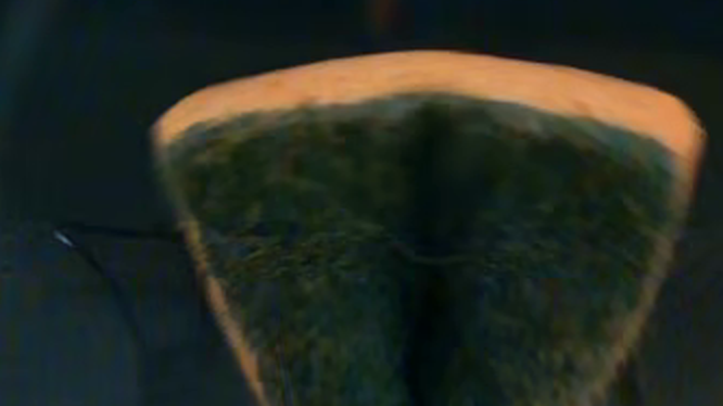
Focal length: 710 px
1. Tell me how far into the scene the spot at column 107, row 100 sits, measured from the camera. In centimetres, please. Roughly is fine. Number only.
16
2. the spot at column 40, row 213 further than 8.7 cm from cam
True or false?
true
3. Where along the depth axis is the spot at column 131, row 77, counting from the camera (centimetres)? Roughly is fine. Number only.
16
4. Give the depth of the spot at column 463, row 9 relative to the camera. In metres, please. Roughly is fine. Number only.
0.18
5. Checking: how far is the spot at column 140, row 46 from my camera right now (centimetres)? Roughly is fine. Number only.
16
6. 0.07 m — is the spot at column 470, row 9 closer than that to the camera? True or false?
false
